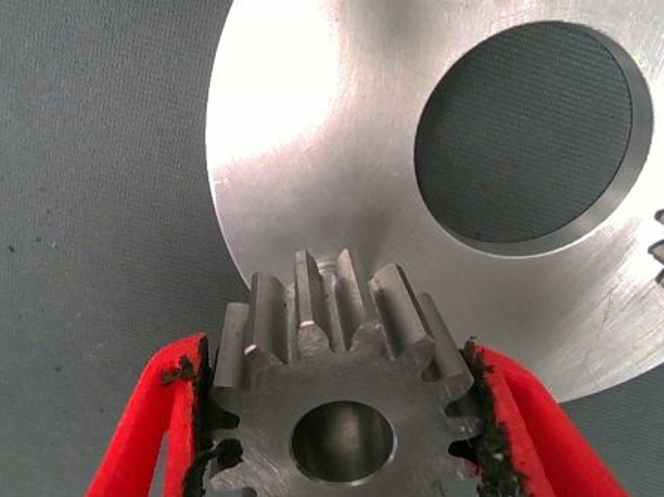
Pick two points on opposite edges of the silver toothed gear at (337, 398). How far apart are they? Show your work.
Real size ≈ 3.7 cm
Opposite edges: (214, 397), (469, 401)
Apparent size = √((469 - 214)² + (401 - 397)²) = 255 px
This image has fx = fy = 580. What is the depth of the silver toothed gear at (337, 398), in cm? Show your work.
Distance from the camera = focal length × real size / apparent size = 580 × 3.7 / 255 = 8.4 cm
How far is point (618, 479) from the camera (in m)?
0.169
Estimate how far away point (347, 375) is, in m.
0.080
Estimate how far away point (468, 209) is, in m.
0.136
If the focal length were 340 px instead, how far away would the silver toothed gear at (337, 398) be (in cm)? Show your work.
Distance from the camera = focal length × real size / apparent size = 340 × 3.7 / 255 = 4.9 cm
